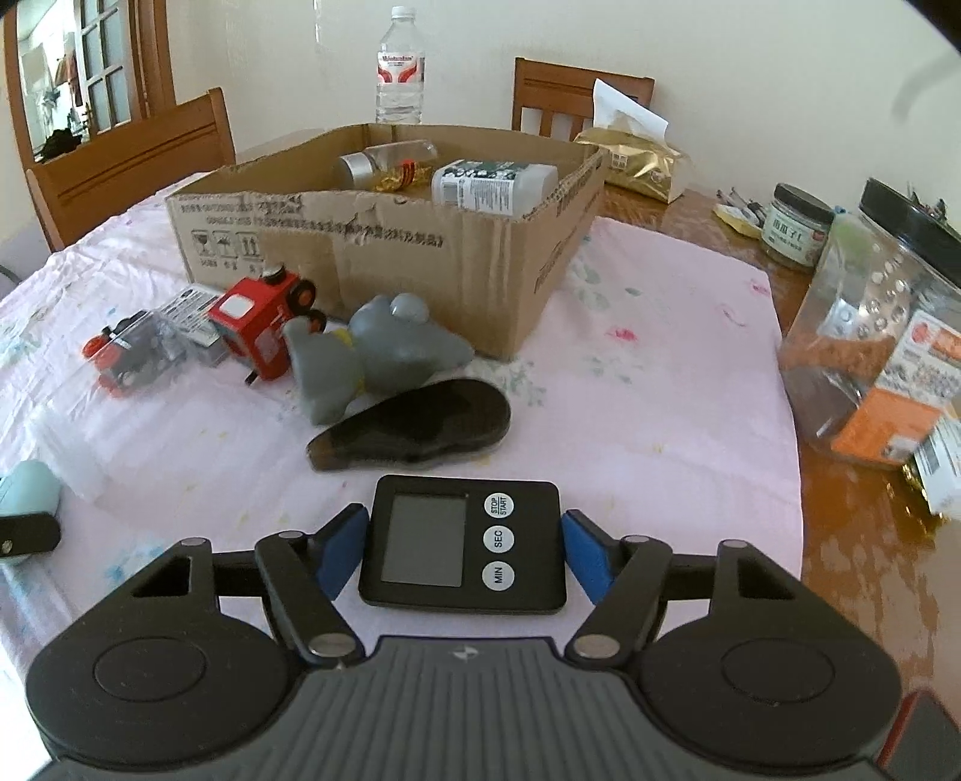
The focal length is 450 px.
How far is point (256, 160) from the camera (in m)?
0.29
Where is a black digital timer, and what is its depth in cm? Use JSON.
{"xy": [448, 543], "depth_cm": 13.3}
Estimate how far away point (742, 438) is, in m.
0.19
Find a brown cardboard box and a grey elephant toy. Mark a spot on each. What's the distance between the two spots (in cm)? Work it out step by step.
Brown cardboard box: pixel (485, 275), depth ~ 18.7 cm
Grey elephant toy: pixel (388, 351), depth ~ 17.4 cm
Gap in the image plane ~ 5.2 cm
Depth gap = 18.7 - 17.4 = 1.3 cm
Straight-line distance = sqrt(gap in the image plane**2 + depth gap**2) = sqrt(5.2**2 + 1.3**2) = 5.4 cm
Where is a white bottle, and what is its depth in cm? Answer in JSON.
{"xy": [402, 47], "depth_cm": 42.9}
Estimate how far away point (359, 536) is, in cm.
12.9
